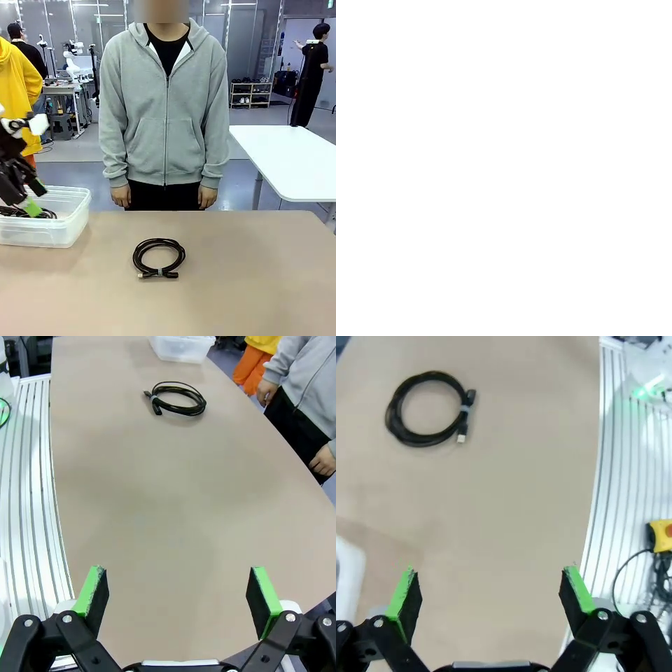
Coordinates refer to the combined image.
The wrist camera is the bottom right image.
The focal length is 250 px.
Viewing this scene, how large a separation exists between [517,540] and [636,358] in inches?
27.96

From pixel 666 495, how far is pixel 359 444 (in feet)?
2.56

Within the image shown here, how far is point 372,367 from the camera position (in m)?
0.44

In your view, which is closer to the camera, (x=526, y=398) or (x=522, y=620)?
(x=522, y=620)

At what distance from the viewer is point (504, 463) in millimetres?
438

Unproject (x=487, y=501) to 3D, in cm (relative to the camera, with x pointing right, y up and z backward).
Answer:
(-2.8, 0.4, -42.6)

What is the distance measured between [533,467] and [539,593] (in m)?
0.22

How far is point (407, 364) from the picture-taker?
0.45 metres

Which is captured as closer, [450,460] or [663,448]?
[450,460]

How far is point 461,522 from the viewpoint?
0.42 m

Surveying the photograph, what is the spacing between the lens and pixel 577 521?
43.9 centimetres

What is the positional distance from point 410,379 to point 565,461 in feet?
1.08

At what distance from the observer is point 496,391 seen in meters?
0.46

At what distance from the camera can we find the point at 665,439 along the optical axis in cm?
65.8

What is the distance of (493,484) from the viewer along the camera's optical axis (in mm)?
431

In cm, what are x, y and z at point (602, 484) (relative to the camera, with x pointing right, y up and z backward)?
(25.2, 5.1, -61.1)

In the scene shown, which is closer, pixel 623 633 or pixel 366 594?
pixel 623 633
